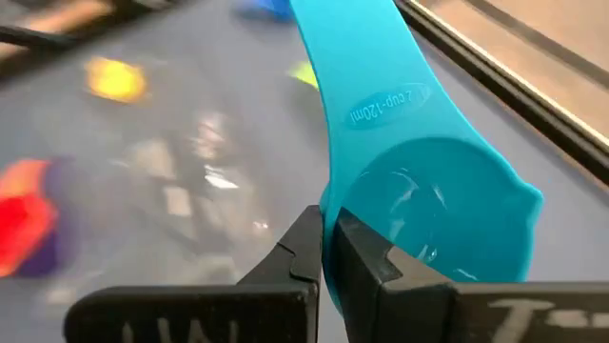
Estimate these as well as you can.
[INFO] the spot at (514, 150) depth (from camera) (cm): 30.5
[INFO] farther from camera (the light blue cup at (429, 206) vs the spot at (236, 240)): spot at (236, 240)
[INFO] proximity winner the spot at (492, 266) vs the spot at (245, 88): spot at (492, 266)
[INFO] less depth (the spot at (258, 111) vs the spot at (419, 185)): spot at (419, 185)
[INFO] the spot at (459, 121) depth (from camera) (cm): 10.2
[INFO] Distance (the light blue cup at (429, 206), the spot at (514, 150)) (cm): 25.0
